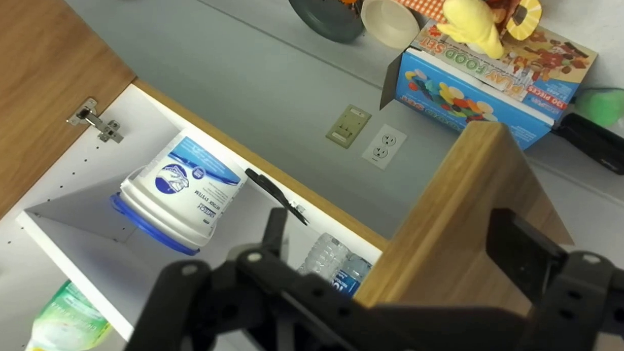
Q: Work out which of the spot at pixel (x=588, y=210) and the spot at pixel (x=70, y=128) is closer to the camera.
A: The spot at pixel (x=70, y=128).
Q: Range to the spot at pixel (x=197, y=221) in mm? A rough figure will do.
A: 685 millimeters or so.
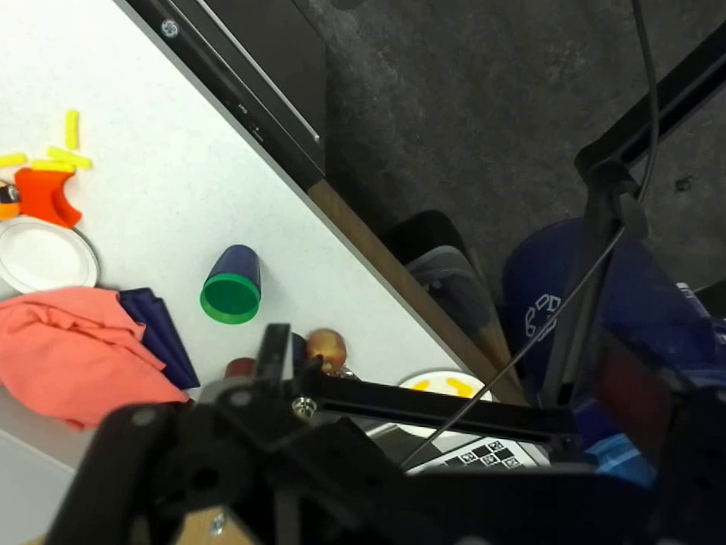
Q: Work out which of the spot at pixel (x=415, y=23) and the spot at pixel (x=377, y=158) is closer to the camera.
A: The spot at pixel (x=415, y=23).
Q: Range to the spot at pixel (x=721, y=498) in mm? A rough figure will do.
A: 84 millimeters or so.
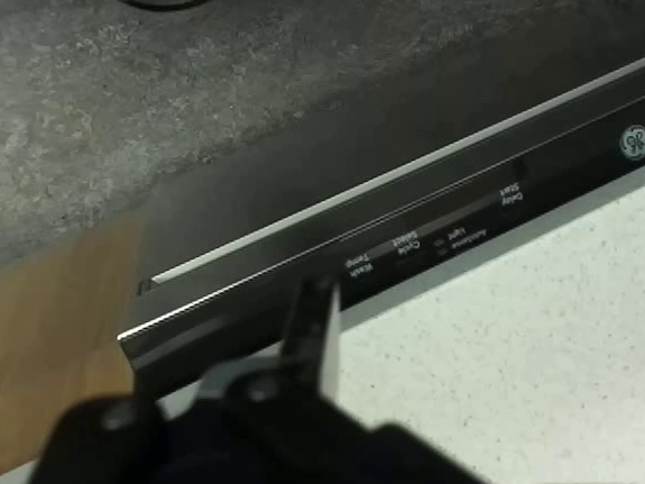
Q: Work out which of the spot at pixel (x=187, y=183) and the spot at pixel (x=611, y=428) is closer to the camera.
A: The spot at pixel (x=611, y=428).
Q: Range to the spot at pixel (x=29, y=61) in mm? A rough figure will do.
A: 1190 millimeters or so.
